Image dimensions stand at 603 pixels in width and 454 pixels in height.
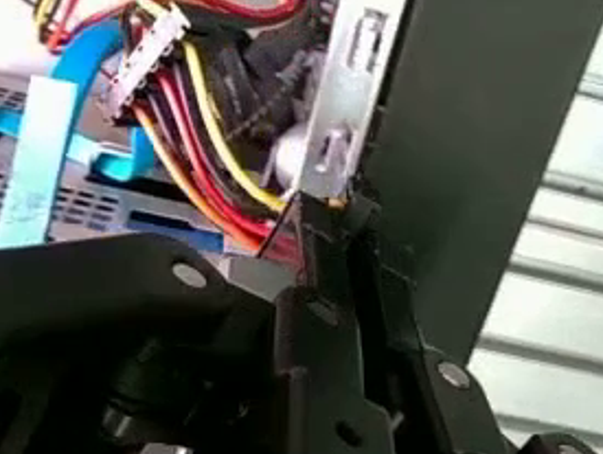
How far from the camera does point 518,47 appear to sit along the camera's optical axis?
170 millimetres

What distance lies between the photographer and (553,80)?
17.3 cm

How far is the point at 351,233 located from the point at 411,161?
0.083 ft

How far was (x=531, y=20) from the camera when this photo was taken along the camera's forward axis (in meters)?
0.169

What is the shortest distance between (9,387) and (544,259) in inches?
12.81

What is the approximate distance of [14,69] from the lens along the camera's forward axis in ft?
1.105

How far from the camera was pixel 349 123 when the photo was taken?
0.181 m

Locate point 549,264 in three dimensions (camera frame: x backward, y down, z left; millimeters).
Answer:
(-384, 17, -109)

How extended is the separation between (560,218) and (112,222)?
0.212 meters

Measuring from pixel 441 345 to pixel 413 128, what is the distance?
0.051m

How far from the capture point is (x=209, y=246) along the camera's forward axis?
0.247 m

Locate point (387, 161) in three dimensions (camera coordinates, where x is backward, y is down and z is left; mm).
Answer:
(-180, -13, -17)

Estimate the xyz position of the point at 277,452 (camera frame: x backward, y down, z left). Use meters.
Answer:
(-0.086, 0.023, 0.002)

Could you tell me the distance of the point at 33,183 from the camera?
15.2cm

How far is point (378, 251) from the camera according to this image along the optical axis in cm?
15.8

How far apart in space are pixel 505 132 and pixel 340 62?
0.036m

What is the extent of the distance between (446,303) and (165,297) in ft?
0.330

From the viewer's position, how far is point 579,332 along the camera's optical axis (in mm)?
398
